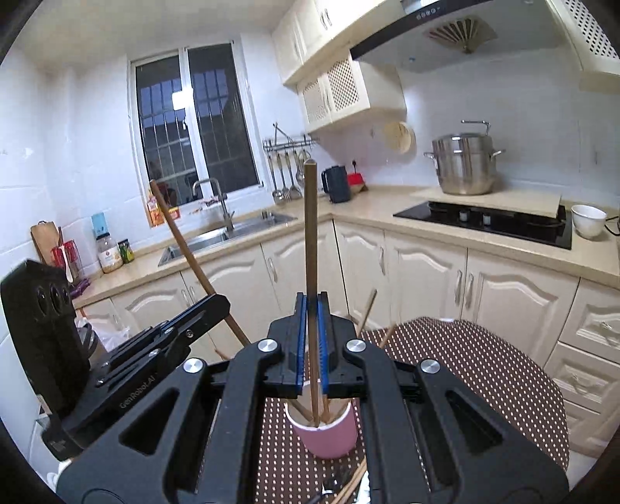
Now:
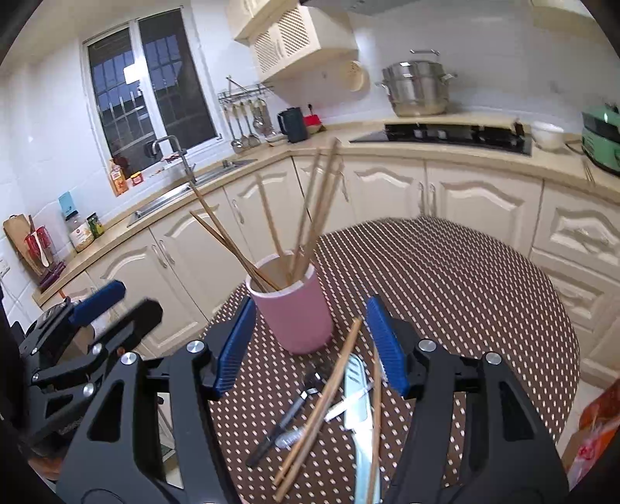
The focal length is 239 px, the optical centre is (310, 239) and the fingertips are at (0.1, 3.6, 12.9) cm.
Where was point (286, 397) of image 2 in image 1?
[305, 493]
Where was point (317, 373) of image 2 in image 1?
[336, 479]
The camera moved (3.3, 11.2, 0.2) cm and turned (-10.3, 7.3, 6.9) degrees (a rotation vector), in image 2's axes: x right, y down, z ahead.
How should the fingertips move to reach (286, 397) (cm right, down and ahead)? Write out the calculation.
Match in image 1: (305, 493)
Lens distortion: too large to triangulate
Estimated depth ~ 22.7 cm
Right of the camera ~ -2.7 cm
Down from the camera ~ 17.9 cm
Offset = (right, down, depth) - fingertips = (-2.7, 17.9, 22.7) - (0.1, 3.6, 12.9) = (-2.8, 14.3, 9.8) cm
Between the fingers? no
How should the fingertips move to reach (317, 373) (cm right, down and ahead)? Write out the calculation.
Match in image 1: (336, 479)
Lens distortion: too large to triangulate
Estimated depth ~ 24.6 cm
Right of the camera ~ 0.8 cm
Down from the camera ~ 15.5 cm
Offset = (right, down, depth) - fingertips = (0.8, 15.5, 24.6) - (0.1, 3.6, 12.9) = (0.7, 11.9, 11.7) cm
Between the fingers? no
